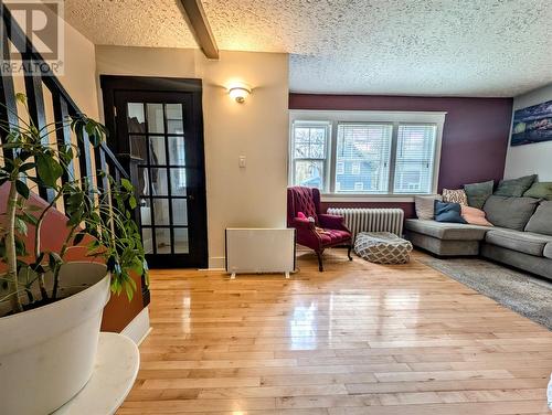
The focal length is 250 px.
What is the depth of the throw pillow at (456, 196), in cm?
387.9
